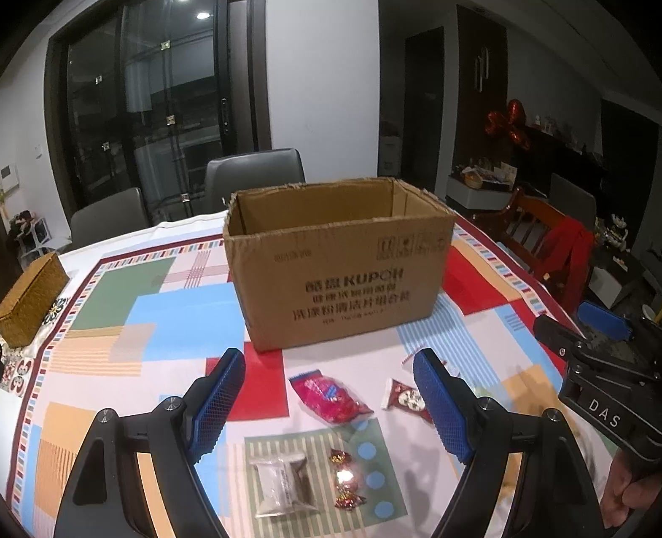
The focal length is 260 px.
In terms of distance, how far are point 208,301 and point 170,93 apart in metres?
1.442

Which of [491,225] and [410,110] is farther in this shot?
[410,110]

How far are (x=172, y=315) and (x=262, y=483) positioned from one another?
0.948 feet

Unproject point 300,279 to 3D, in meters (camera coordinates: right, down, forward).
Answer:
(-0.029, 0.010, 0.242)

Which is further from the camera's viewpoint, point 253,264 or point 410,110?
point 410,110

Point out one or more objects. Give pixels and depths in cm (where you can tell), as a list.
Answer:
- woven basket (31, 300)
- open cardboard box (341, 266): 24.4 cm
- red-and-white packet (406, 399): 22.3 cm
- red foil candy (346, 479): 16.1 cm
- colourful patterned tablecloth (164, 317): 33.8 cm
- grey-brown packet (286, 488): 14.8 cm

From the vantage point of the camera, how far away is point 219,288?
1.296ft

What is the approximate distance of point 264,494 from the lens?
0.466 feet

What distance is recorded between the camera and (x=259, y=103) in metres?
1.118

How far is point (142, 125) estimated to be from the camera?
1.070 metres

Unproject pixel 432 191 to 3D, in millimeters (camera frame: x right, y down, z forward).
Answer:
(1184, -922, 2787)

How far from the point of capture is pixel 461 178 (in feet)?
7.072

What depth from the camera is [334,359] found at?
11.29 inches

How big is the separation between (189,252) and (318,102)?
1099mm

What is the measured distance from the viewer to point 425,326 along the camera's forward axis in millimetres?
319

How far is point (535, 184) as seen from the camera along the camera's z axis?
2274 millimetres

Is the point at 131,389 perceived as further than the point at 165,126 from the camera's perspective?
No

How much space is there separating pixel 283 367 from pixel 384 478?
164 millimetres
